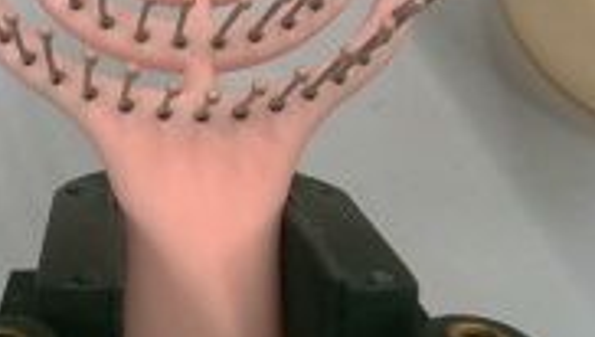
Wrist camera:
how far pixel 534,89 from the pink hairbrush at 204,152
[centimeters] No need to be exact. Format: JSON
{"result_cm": 14}
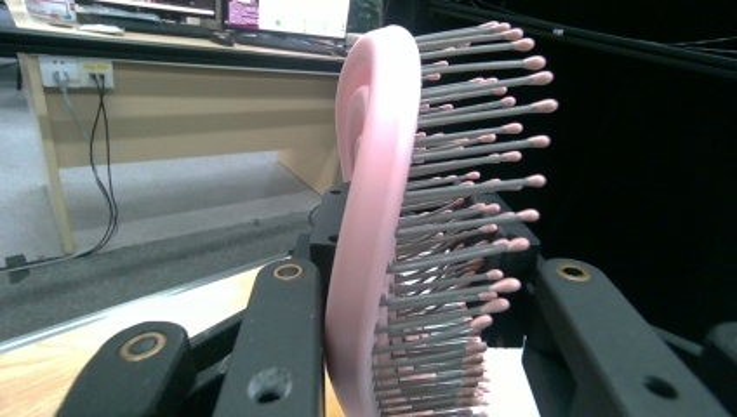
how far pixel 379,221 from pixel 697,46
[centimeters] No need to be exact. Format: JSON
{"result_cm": 117}
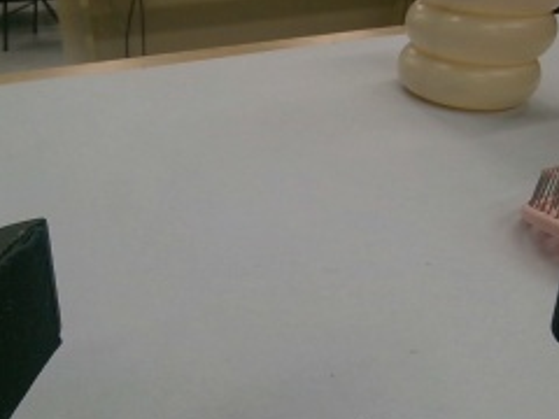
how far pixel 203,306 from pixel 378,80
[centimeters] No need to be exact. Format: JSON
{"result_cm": 30}
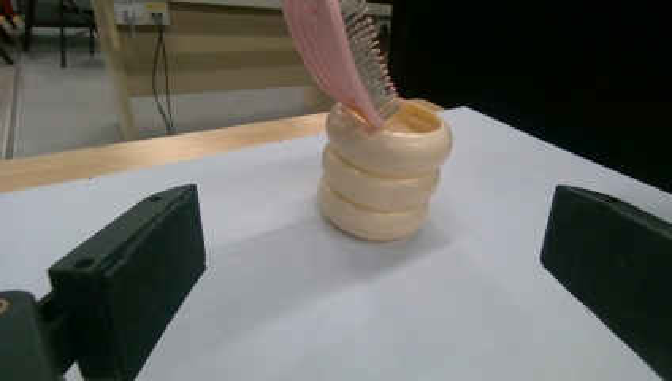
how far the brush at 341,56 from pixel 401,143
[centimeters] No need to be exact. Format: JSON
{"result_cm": 8}
